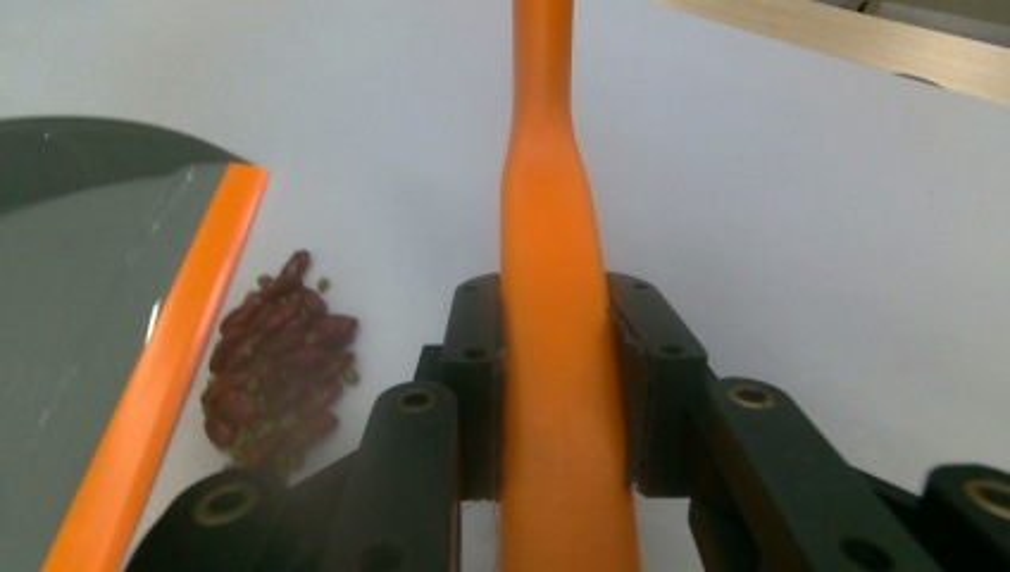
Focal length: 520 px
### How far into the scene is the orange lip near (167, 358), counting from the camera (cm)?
About 18.3 centimeters from the camera.

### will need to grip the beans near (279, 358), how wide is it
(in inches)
Best guess: 2.2 inches.

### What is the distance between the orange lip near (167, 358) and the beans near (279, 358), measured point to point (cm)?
They're about 4.3 centimeters apart.

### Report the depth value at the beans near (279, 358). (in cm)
It's about 17.7 centimeters away.

